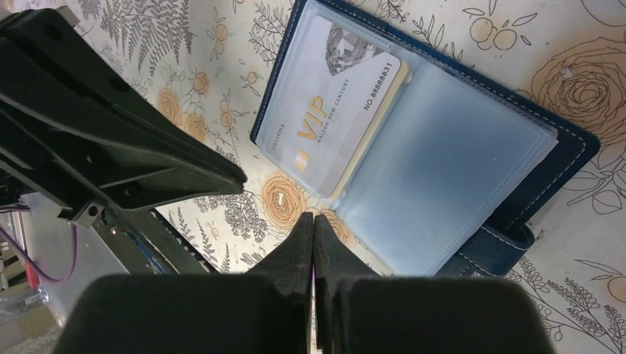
The object referred to as the white credit card is roughly 8.7 cm long.
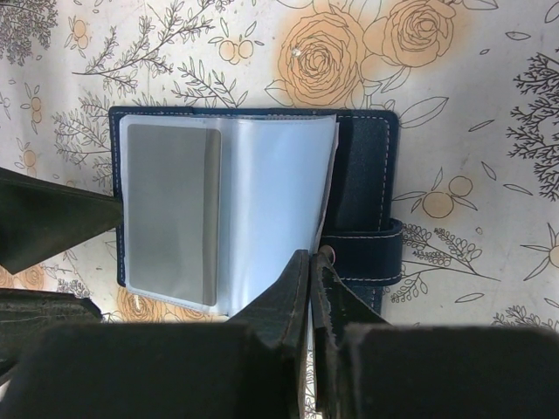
The object referred to as the grey credit card is roughly 8.7 cm long.
